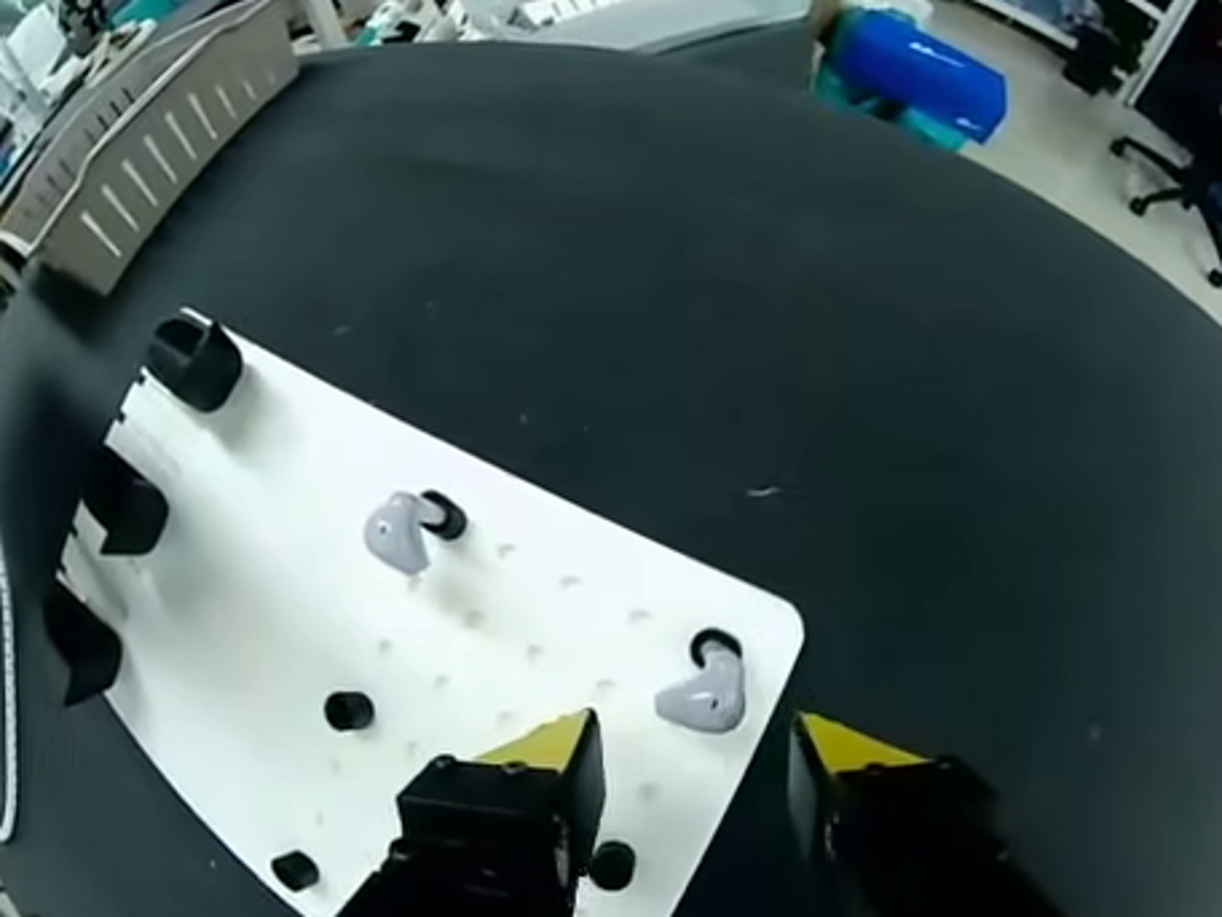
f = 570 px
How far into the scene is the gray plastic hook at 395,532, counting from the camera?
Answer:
Approximately 11.2 cm
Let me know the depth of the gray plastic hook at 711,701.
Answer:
Approximately 10.6 cm
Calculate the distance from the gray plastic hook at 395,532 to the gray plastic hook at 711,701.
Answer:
Approximately 7.7 cm
